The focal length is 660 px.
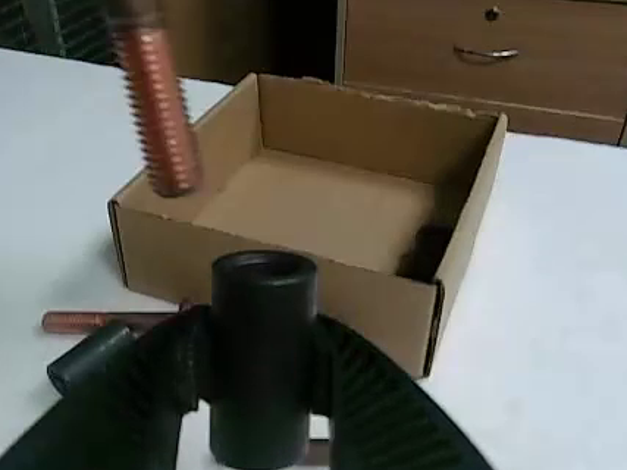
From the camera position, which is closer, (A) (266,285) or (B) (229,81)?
(A) (266,285)

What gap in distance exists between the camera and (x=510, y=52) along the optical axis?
1.086 m

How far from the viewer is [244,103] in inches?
15.36

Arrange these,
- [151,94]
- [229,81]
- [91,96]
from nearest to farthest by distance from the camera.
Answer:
[151,94] → [91,96] → [229,81]

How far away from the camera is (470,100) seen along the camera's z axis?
3.787 ft

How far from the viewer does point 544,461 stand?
249mm

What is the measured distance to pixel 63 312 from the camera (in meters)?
0.295

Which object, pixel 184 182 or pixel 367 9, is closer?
pixel 184 182

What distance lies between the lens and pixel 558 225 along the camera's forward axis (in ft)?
1.215

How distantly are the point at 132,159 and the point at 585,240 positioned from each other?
0.273 metres

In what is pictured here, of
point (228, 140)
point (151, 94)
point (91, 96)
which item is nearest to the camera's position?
point (151, 94)

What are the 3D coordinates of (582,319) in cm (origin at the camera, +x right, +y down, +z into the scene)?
(12.3, 3.9, 31.1)

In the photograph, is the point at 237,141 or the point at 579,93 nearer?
the point at 237,141

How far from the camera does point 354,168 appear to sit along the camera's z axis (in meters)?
0.409

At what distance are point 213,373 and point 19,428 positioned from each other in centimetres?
16.5

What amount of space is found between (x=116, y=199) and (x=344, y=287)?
10.8 cm

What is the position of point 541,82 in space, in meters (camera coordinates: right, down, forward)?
(0.370, -0.248, 1.100)

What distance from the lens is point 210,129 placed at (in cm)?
35.6

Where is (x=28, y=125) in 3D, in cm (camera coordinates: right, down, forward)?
(-20.0, -7.7, 45.7)

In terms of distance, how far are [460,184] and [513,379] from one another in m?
0.142

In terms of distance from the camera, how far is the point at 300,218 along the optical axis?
368mm

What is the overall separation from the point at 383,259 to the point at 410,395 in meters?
0.234

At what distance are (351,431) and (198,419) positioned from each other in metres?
0.175
